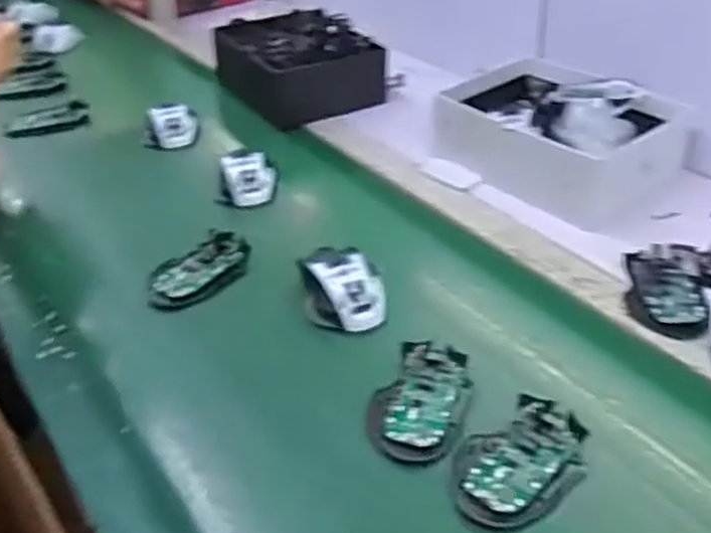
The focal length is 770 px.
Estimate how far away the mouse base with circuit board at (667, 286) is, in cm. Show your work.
Edge pixels: (666, 244), (666, 337)
Physical size ≈ 8.7 cm
Apparent size = 337 - 244 = 93 px
Distance from the camera = focal length · physical size / apparent size = 770 · 8.7 / 93 = 72.0 cm
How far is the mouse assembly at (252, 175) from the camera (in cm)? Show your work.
Edge pixels: (247, 149), (247, 209)
Physical size ≈ 7.2 cm
Apparent size = 209 - 149 = 60 px
Distance from the camera = focal length · physical size / apparent size = 770 · 7.2 / 60 = 92.4 cm
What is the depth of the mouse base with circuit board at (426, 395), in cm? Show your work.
Edge pixels: (419, 341), (419, 465)
Physical size ≈ 10.0 cm
Apparent size = 465 - 341 = 124 px
Distance from the camera = focal length · physical size / apparent size = 770 · 10.0 / 124 = 62.1 cm
